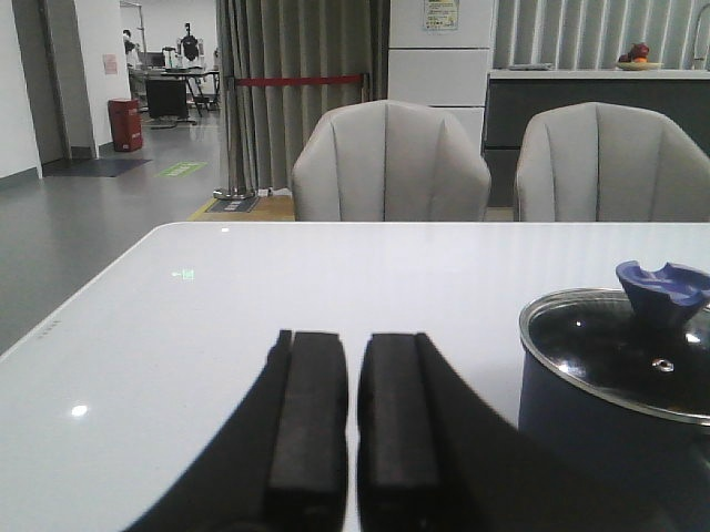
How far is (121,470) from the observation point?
378 mm

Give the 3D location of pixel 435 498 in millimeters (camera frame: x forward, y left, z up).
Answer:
(78, -11, -36)

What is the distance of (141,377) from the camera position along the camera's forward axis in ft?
1.589

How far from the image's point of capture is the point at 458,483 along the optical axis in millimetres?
72

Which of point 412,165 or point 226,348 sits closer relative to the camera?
point 226,348

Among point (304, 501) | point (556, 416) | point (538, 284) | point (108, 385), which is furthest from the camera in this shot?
point (538, 284)

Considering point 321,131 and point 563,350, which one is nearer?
point 563,350

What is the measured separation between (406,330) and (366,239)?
0.294 m

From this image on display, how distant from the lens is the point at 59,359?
50.9 cm

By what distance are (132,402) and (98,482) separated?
0.089m

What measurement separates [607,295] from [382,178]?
99.5cm

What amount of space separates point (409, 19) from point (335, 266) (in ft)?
8.495

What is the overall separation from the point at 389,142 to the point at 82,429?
109.4 centimetres

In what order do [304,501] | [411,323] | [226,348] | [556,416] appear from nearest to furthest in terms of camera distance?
[304,501] → [556,416] → [226,348] → [411,323]

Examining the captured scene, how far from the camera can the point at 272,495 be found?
7.2 centimetres

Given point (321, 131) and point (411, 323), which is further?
point (321, 131)

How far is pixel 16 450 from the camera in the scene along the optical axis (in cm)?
39.6

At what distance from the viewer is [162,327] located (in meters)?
0.570

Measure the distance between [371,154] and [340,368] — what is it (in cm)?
130.4

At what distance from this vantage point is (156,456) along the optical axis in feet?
1.284

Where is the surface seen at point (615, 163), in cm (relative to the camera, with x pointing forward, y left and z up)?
(134.1, -63.4, 19.1)

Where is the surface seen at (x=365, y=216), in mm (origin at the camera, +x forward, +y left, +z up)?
(1390, -24, 64)

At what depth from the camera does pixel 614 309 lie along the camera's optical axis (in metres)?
0.398
